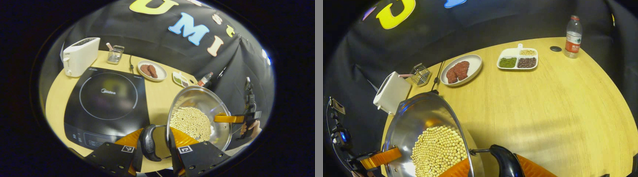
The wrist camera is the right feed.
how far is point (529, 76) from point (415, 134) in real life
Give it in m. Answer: 0.39 m
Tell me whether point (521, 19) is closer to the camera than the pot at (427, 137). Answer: no
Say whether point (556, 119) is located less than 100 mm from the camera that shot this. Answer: no
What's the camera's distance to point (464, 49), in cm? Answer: 66 cm
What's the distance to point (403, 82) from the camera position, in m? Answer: 0.60 m
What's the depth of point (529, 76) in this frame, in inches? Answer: 15 in
